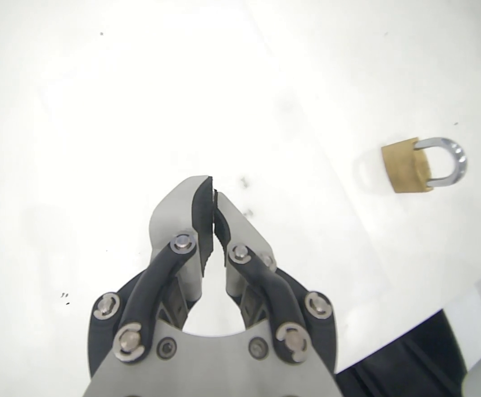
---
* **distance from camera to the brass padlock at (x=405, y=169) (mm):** 187
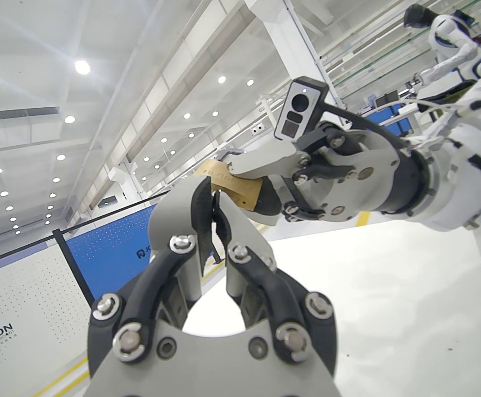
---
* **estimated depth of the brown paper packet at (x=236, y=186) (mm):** 151
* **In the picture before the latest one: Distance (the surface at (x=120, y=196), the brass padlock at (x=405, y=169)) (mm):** 245
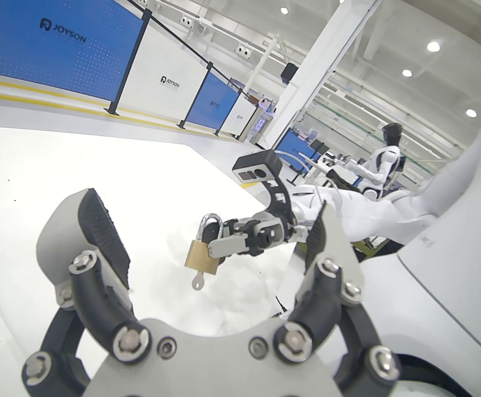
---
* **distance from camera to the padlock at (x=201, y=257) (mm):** 267
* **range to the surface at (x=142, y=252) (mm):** 330
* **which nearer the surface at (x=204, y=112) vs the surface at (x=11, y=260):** surface at (x=11, y=260)
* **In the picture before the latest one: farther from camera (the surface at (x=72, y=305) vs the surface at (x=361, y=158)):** surface at (x=72, y=305)
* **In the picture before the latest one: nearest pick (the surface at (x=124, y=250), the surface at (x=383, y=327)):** surface at (x=383, y=327)
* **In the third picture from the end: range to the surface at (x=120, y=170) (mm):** 179
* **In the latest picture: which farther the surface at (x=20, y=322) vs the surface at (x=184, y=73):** surface at (x=184, y=73)
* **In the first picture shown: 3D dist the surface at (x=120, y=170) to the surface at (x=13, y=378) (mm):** 227
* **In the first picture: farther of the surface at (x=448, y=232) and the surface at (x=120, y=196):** surface at (x=448, y=232)
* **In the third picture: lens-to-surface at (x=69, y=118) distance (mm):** 1711
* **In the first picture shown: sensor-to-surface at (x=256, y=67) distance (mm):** 192
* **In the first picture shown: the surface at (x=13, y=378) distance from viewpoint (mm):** 162
